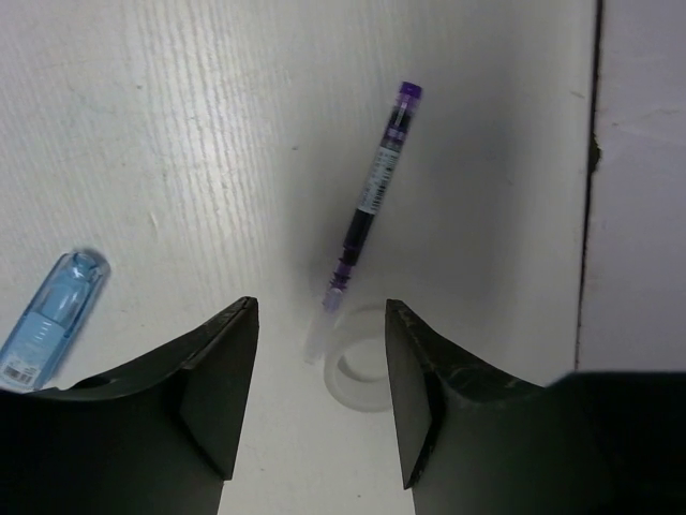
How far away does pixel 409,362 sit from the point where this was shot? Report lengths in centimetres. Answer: 9.5 cm
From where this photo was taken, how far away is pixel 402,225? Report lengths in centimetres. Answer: 20.6 cm
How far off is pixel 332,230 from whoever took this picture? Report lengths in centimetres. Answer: 20.6 cm
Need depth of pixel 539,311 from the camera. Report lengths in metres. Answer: 0.223 m
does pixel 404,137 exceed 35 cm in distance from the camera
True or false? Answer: false
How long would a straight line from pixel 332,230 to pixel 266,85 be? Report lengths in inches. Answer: 2.8 in
